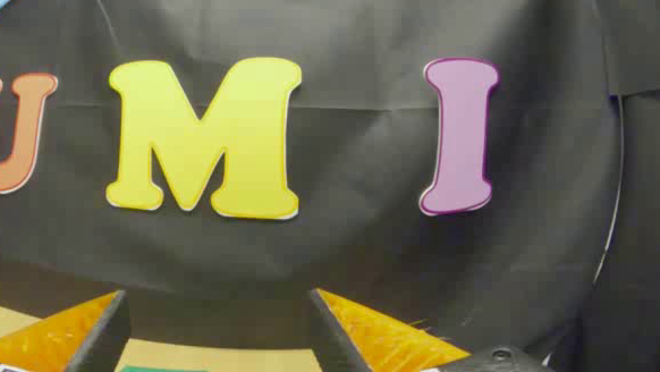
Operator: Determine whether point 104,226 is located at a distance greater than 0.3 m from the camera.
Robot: yes
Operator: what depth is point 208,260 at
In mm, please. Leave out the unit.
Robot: 596
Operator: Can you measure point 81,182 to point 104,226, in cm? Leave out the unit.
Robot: 10.5
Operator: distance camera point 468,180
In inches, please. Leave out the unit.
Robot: 25.0
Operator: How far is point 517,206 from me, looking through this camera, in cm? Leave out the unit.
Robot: 66.8
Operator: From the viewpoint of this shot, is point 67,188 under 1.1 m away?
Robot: yes
